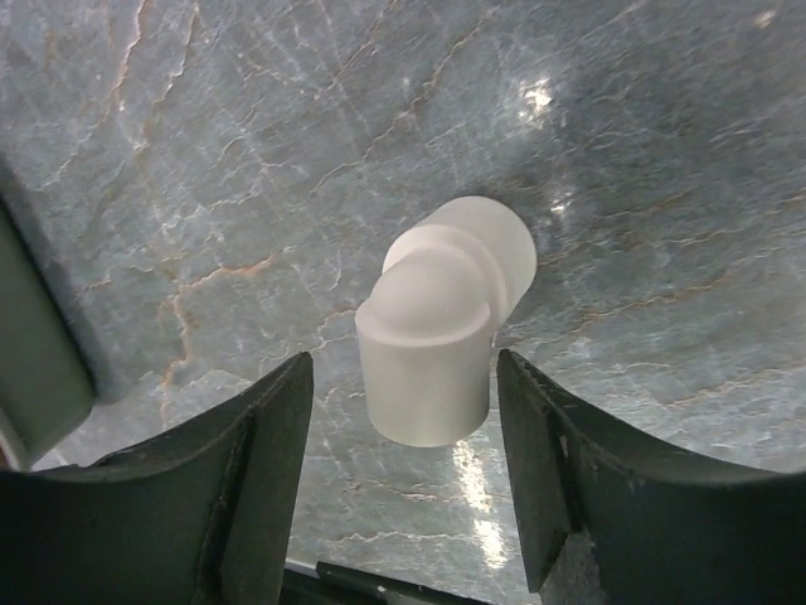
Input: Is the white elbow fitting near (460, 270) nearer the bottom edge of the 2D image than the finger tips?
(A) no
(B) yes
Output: A
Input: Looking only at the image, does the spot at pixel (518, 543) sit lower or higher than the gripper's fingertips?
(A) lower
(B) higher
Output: A
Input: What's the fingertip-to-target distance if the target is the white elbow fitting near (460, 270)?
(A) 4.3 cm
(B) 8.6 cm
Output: A
